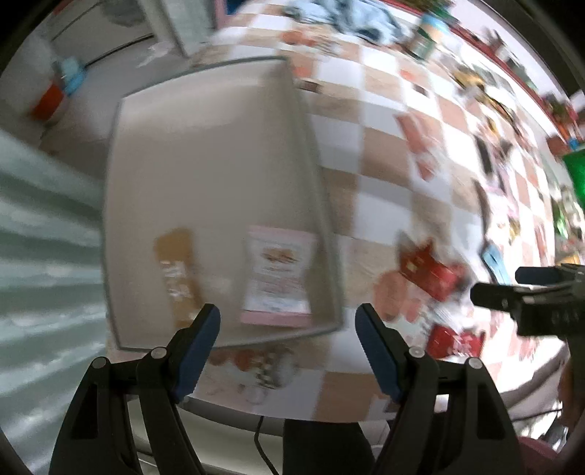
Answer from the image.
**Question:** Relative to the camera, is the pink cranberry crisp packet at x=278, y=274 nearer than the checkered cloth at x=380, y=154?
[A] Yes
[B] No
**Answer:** A

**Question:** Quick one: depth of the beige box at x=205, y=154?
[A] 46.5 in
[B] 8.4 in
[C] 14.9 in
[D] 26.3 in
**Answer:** B

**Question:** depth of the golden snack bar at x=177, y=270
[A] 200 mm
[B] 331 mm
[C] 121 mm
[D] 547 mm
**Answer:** A

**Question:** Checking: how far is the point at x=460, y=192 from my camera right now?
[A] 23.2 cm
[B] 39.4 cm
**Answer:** A

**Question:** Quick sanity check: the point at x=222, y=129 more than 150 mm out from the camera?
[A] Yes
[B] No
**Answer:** A

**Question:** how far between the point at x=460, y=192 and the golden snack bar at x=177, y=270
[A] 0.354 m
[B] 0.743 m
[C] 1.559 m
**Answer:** A

